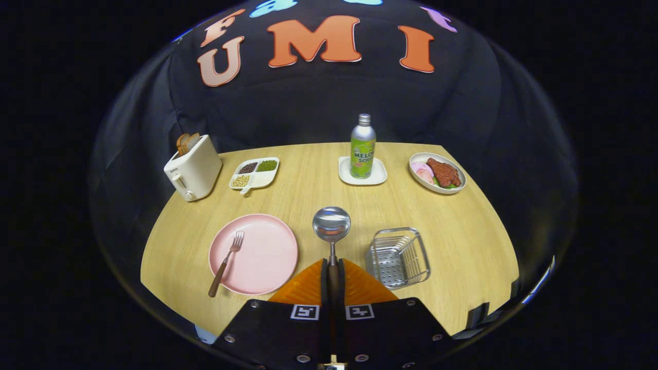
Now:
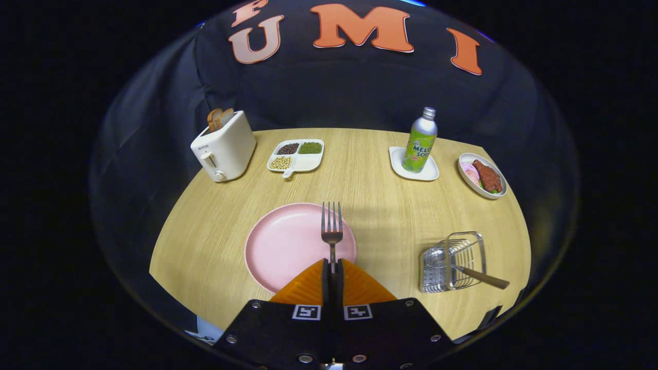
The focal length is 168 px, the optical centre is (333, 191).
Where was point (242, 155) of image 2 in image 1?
[208, 176]
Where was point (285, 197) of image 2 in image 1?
[243, 211]
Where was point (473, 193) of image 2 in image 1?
[426, 191]
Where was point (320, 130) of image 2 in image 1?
[278, 148]
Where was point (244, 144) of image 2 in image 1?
[210, 166]
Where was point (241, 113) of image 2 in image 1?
[206, 137]
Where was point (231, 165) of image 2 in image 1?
[198, 186]
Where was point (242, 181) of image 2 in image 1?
[209, 199]
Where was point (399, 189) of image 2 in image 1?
[345, 195]
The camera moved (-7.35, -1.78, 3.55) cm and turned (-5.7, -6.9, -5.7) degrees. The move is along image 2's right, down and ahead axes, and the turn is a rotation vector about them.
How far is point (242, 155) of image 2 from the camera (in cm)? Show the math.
Match in image 1: (208, 176)
Lens distortion: too large to triangulate
Estimated depth ≈ 41.7 cm
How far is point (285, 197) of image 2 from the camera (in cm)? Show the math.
Match in image 1: (243, 211)
Lens distortion: too large to triangulate
Estimated depth ≈ 37.3 cm
